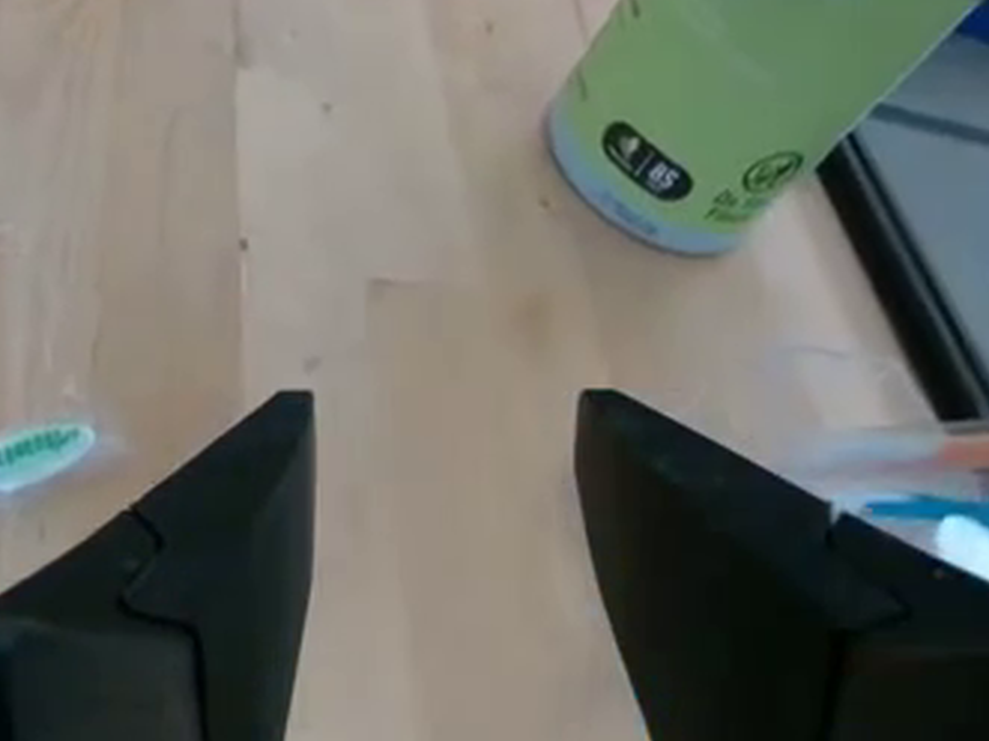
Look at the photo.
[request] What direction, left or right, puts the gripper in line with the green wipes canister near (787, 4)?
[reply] right
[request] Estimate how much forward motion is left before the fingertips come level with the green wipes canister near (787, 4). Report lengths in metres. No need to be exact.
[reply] 0.24 metres
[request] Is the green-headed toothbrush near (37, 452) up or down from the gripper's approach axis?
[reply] down
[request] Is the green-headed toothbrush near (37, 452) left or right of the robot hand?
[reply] left
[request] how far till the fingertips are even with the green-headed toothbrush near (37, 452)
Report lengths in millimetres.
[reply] 127 millimetres
